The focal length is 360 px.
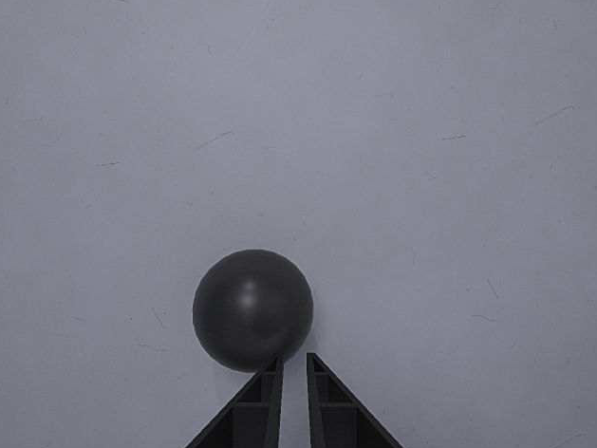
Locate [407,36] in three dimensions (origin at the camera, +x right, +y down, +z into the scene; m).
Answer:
(0.063, -0.107, 0.207)

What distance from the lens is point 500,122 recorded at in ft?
0.692

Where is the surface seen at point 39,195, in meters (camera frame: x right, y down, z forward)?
(-0.148, -0.017, 0.206)

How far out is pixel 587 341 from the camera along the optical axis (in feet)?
0.721

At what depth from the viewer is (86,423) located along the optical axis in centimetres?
21.4

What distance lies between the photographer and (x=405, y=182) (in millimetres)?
211

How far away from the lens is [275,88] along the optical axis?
20.6cm

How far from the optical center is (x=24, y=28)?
0.659ft

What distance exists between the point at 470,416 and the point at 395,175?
15.4 centimetres

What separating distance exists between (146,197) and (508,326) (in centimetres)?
22.8

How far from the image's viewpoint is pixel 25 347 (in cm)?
21.1

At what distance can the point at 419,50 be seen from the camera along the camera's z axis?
0.207 m

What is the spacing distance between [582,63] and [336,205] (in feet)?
0.543

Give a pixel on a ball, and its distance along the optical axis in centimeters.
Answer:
(252, 309), 15.3 centimeters

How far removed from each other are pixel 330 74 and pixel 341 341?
0.156m
